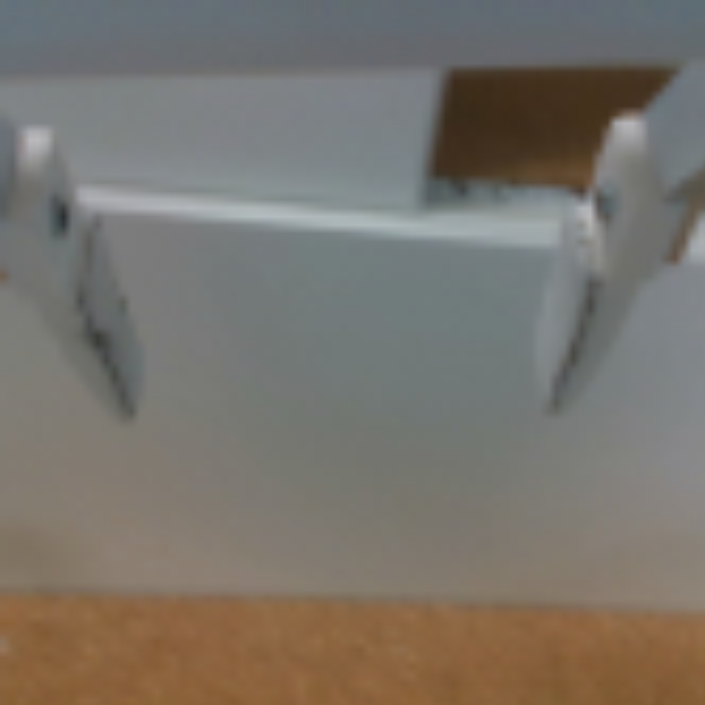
Measured from the camera, point <301, 428> is 46 centimetres away.
The distance from the camera to point <267, 598> is 52 centimetres.
For point <403, 547> versus point <666, 284>, closer to the camera is point <666, 284>.
From the camera's viewpoint, the closer of point <360, 522> and point <225, 242> is point <225, 242>.
Point <165, 411> sits 45 centimetres from the camera.
The real-world distance between point <360, 522> and point <225, 242> is approximately 18 centimetres.
